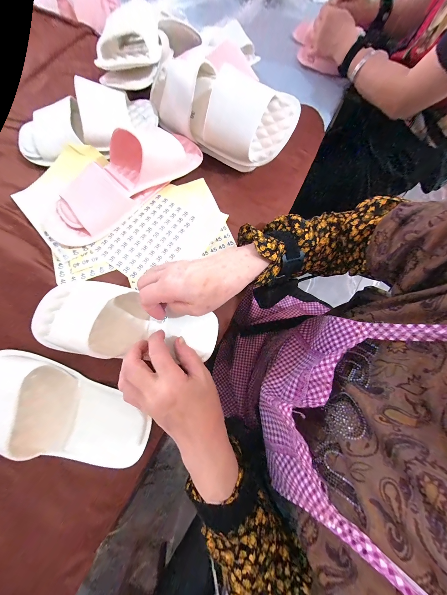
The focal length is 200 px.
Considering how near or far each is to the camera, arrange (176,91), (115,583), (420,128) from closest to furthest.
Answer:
1. (176,91)
2. (420,128)
3. (115,583)

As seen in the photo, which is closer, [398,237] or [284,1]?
[398,237]

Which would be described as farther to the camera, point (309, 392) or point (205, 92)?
point (205, 92)

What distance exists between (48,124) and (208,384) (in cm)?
46.7

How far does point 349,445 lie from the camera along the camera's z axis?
17.8 cm

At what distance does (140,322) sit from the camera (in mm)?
271

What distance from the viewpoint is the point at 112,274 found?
0.976 ft

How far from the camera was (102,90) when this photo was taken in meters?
0.33

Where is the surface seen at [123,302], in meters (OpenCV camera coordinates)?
(-0.138, 0.008, 0.279)

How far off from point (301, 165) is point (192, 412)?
42.1 cm

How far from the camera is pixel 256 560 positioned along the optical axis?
0.643 feet

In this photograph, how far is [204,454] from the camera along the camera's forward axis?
0.678 feet

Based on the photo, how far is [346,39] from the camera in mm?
528

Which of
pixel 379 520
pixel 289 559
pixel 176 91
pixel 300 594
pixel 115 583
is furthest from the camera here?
pixel 115 583

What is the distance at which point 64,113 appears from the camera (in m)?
0.32

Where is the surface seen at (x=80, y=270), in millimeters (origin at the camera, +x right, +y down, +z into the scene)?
(-213, -40, 301)

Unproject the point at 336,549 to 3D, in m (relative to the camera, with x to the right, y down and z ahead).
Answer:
(0.093, 0.208, 0.166)

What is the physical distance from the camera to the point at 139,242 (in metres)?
0.31

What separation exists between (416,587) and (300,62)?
98.6cm

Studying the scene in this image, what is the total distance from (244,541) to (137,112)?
0.62 metres

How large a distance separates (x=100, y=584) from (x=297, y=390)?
106.4cm

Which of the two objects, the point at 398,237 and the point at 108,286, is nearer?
the point at 398,237

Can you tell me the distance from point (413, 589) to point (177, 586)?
3.393 ft
